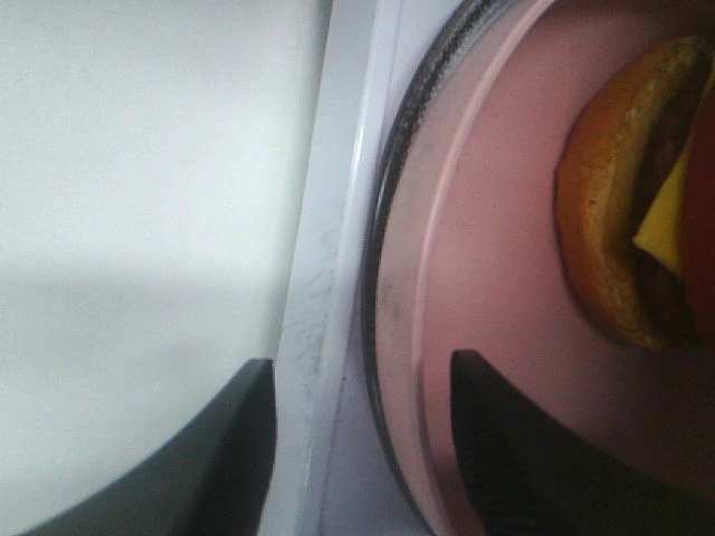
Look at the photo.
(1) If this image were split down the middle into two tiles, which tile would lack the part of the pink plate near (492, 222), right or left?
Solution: Left.
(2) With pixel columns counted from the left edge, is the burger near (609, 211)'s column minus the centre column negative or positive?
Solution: Positive.
